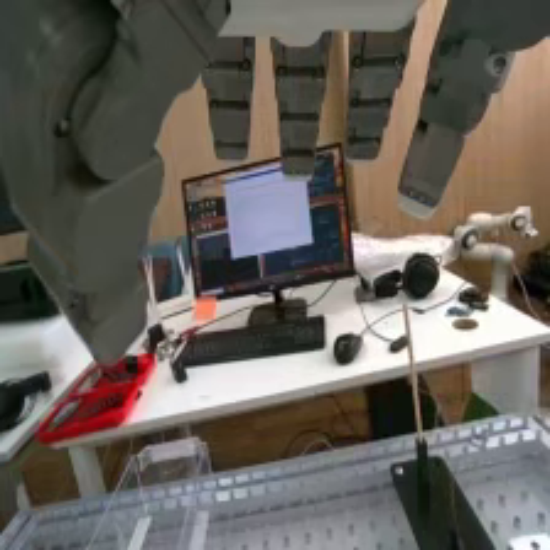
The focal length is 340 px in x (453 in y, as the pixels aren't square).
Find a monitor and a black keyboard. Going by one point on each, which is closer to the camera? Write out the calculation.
Monitor: pixel (254, 227), depth: about 110.1 cm
Black keyboard: pixel (308, 335), depth: about 93.9 cm
Depths: 93.9 < 110.1
Closer to the camera: black keyboard
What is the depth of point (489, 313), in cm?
88.1
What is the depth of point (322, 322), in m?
0.990
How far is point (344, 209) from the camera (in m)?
1.055
